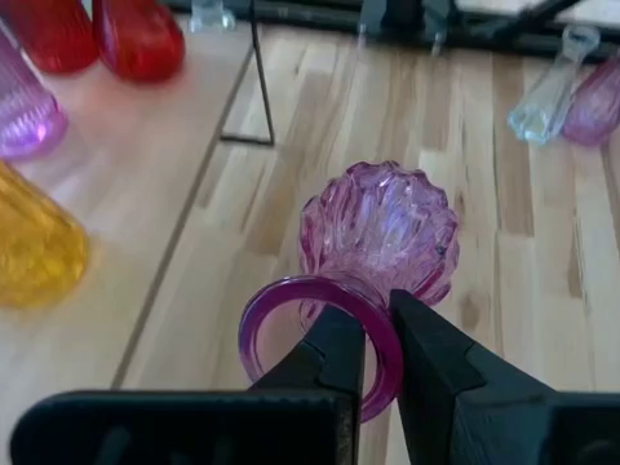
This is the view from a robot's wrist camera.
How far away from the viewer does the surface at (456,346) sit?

about 7.1 centimetres

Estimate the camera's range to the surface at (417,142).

about 51.0 centimetres

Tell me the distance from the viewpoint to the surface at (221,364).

about 38.5 centimetres

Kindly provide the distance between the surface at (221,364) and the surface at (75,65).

about 28.7 centimetres

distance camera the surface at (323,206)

about 13.7 centimetres

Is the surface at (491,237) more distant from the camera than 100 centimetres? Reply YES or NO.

NO

